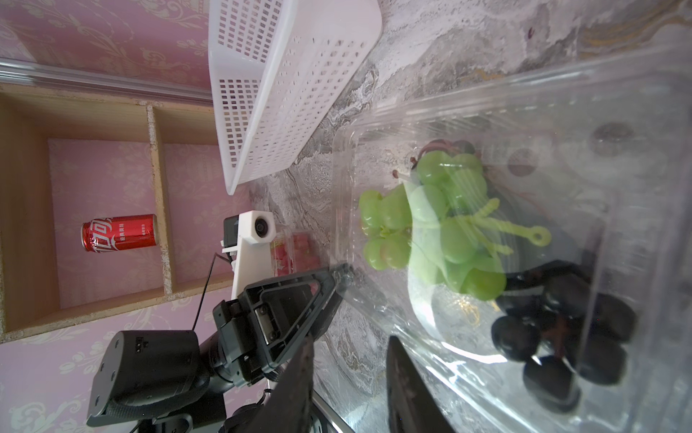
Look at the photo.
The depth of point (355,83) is 26.5 cm.
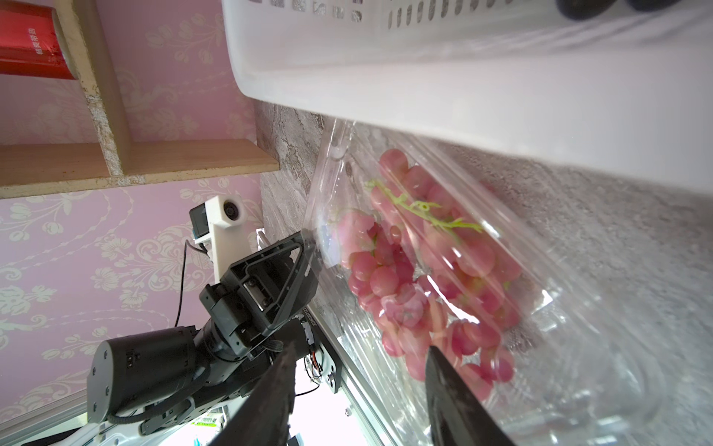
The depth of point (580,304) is 12.5 cm.
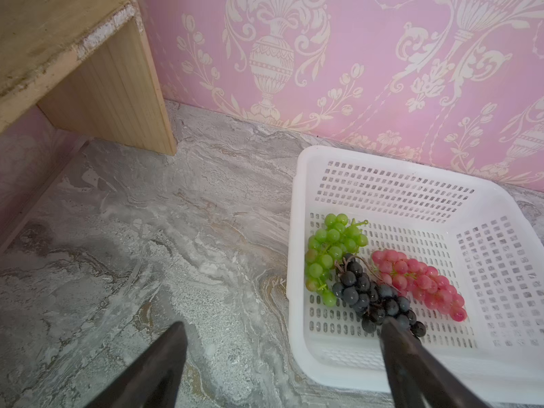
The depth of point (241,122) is 48.3 cm.
